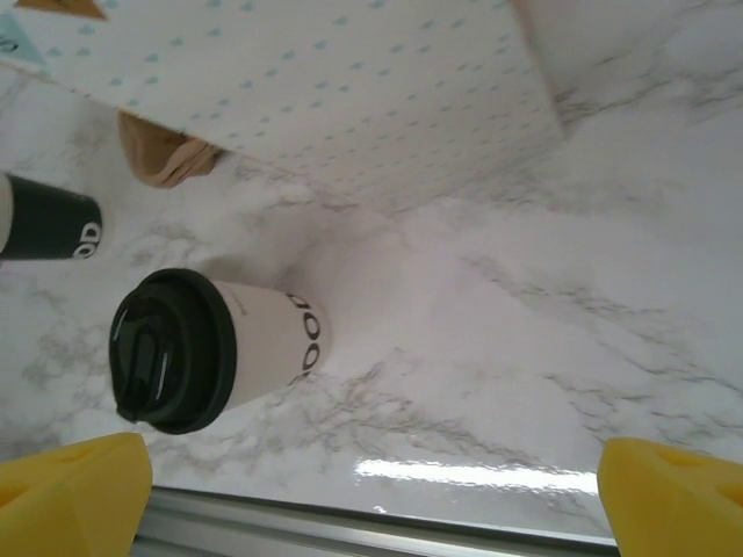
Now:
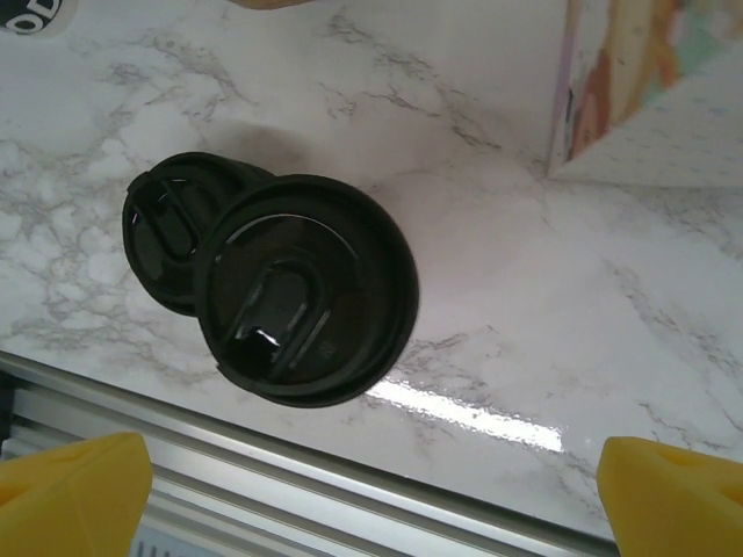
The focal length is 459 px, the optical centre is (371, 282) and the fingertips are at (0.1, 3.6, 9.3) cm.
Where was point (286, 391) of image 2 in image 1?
[157, 416]
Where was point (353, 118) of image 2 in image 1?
[263, 227]
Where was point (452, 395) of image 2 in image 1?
[389, 420]
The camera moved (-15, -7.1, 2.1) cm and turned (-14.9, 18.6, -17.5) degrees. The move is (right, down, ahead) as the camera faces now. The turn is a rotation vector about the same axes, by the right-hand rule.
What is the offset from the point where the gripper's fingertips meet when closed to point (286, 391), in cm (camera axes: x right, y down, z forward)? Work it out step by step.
Same point in image 1: (157, 416)
Lens distortion: small
Without the rotation = (157, 416) rotated by (14.9, -18.6, 17.5) degrees = (-76, 200)
Disparity in x = -76 - 286 = -362 px
Pixels from centre = -76 - 371 = -447 px
Depth = (focal length * move right - pixels from centre * move ahead) / disparity = (459 * (-15) - (-447) * 2.1) / (-362) = (-6885 - (-938.7)) / (-362) = -5946.3 / (-362) = 16.4 cm
Right of the camera = (x - centre x) * depth / focal length = (286 - 371) * 16.4 / 459 = -3.0 cm
Down from the camera = (y - centre y) * depth / focal length = (391 - 282) * 16.4 / 459 = 3.9 cm
Offset = (right, down, depth) - fingertips = (-3.0, 3.9, 16.4) - (0.1, 3.6, 9.3) = (-3.1, 0.3, 7.1) cm
If I closed now, would that point be between the fingertips? no
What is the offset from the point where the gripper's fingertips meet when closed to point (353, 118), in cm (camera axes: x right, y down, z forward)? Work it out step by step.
Same point in image 1: (263, 227)
Lens distortion: small
Without the rotation = (263, 227) rotated by (14.9, -18.6, 17.5) degrees = (119, 17)
Disparity in x = 119 - 353 = -234 px
Pixels from centre = 119 - 371 = -252 px
Depth = (focal length * move right - pixels from centre * move ahead) / disparity = (459 * (-15) - (-252) * 2.1) / (-234) = (-6885 - (-529.2)) / (-234) = -6355.8 / (-234) = 27.2 cm
Right of the camera = (x - centre x) * depth / focal length = (353 - 371) * 27.2 / 459 = -1.1 cm
Down from the camera = (y - centre y) * depth / focal length = (118 - 282) * 27.2 / 459 = -9.7 cm
Offset = (right, down, depth) - fingertips = (-1.1, -9.7, 27.2) - (0.1, 3.6, 9.3) = (-1.2, -13.3, 17.9) cm
If I closed now, would that point be between the fingertips? no
